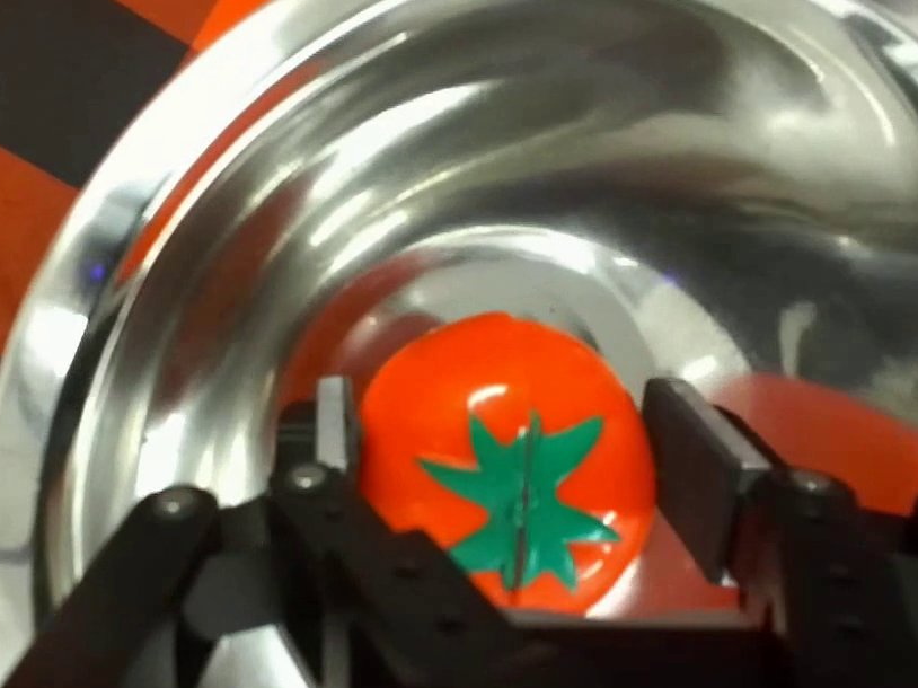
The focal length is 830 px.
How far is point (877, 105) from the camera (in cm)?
14.5
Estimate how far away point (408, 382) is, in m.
0.15
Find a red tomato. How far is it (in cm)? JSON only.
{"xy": [524, 425], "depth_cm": 14.4}
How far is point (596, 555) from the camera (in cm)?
14.6
